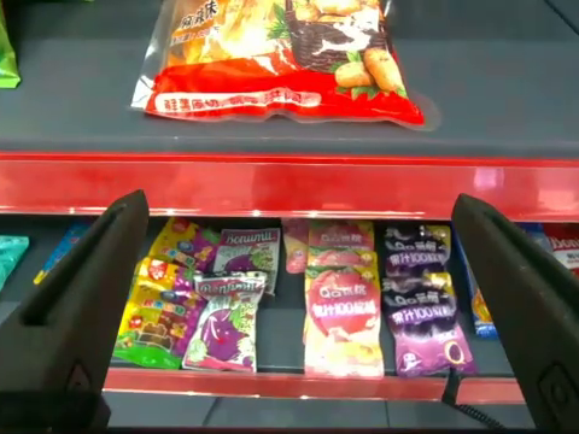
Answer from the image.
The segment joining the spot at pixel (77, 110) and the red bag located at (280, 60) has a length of 139 millimeters.
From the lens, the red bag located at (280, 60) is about 235 millimeters away.
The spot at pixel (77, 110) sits 261 millimeters from the camera.
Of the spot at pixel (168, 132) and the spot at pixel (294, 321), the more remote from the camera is the spot at pixel (294, 321).
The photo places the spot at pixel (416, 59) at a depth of 310 millimeters.
